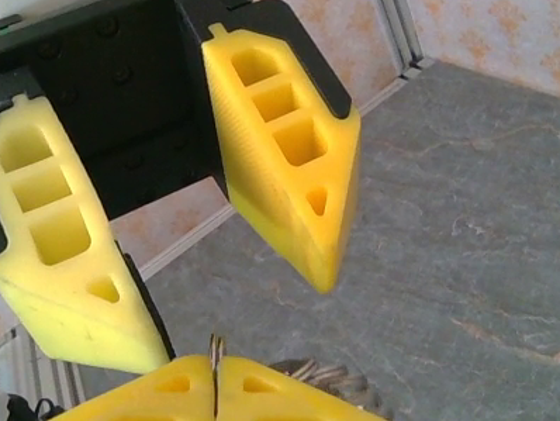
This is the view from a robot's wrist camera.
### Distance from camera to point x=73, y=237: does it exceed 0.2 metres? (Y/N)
N.

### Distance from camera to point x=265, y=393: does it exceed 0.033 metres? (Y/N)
Y.

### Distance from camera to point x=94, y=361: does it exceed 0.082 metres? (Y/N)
Y.

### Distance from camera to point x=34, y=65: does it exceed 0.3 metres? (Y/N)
N.

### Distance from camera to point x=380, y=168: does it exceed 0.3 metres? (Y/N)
Y.

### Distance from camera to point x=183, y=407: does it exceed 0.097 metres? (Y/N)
N.

